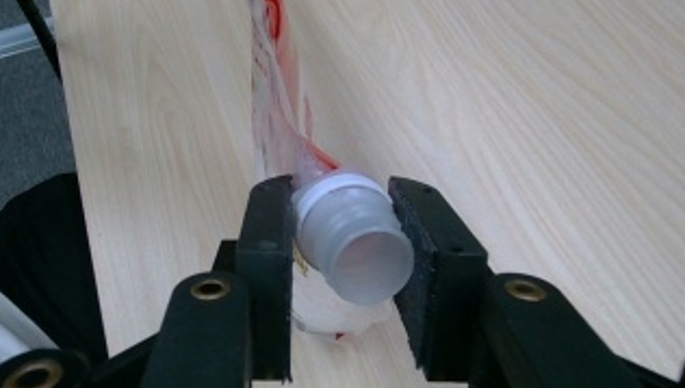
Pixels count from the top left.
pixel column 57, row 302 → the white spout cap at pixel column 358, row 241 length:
13.3 inches
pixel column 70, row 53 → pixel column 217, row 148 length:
6.1 inches
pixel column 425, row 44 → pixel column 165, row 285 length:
10.0 inches
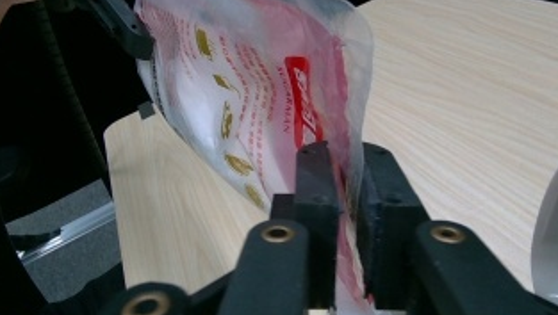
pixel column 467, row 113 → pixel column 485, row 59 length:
4.0 inches
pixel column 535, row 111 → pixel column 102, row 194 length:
56.7 inches
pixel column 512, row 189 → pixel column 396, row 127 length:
5.0 inches
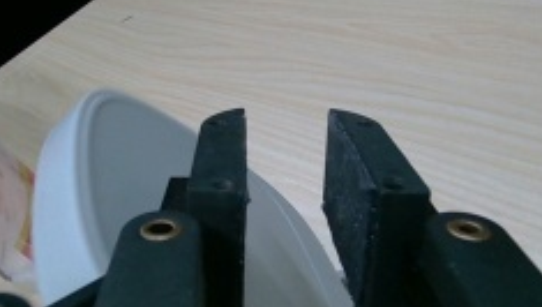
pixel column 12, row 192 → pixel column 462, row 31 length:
12.4 inches
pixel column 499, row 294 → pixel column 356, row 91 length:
11.9 inches
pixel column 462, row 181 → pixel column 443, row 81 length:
3.4 inches
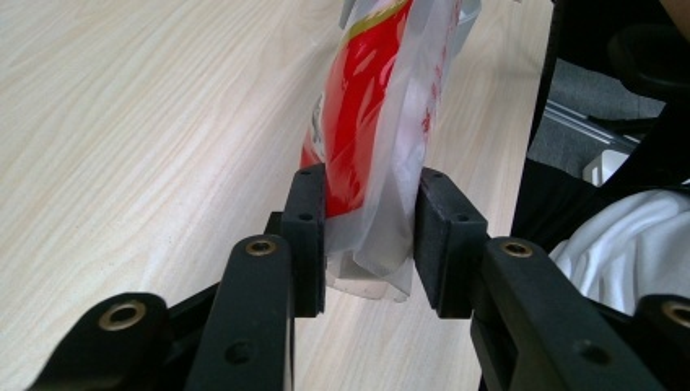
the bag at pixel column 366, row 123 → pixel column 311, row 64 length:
10.4 inches
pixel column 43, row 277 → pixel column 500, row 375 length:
10.6 inches
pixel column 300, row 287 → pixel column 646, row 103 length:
71.7 inches
